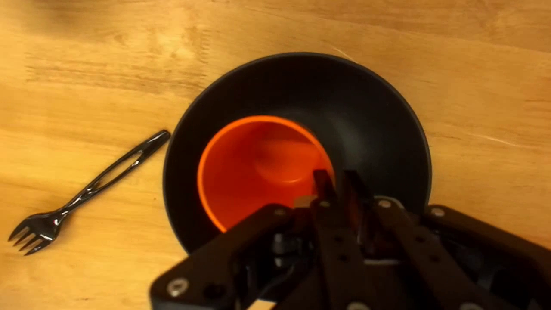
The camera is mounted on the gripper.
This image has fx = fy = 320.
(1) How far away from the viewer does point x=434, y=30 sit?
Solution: 23.8cm
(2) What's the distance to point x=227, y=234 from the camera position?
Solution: 10.7cm
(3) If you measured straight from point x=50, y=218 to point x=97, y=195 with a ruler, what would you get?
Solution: 4.2cm
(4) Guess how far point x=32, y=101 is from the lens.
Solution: 24.7cm
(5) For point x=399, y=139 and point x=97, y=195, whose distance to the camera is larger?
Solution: point x=97, y=195
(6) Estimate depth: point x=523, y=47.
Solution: 24.3cm
